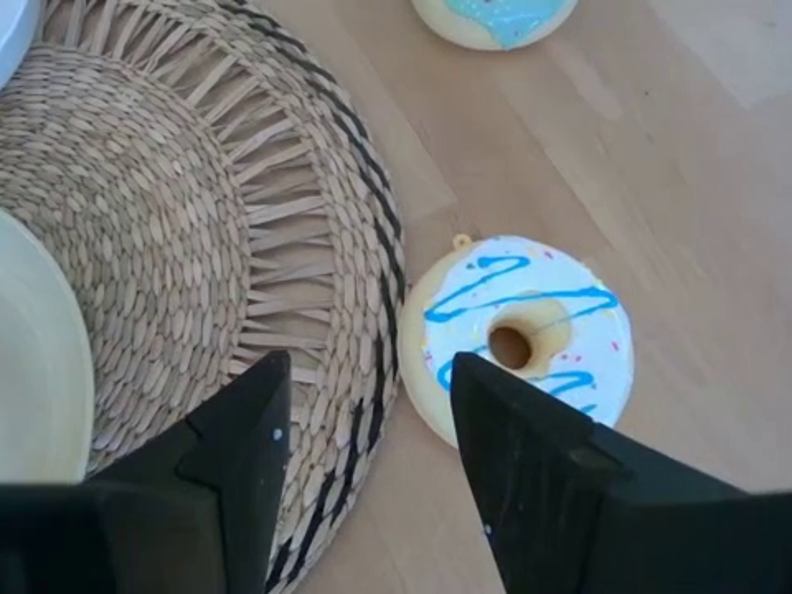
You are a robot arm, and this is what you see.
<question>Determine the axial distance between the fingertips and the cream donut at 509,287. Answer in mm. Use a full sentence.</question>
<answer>Depth-wise, along the approach, the cream donut at 509,287 lies in front of the fingers by 85 mm.</answer>
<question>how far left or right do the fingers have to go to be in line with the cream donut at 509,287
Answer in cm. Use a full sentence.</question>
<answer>Measured left/right from the fingertips, the cream donut at 509,287 sits 5 cm right.</answer>
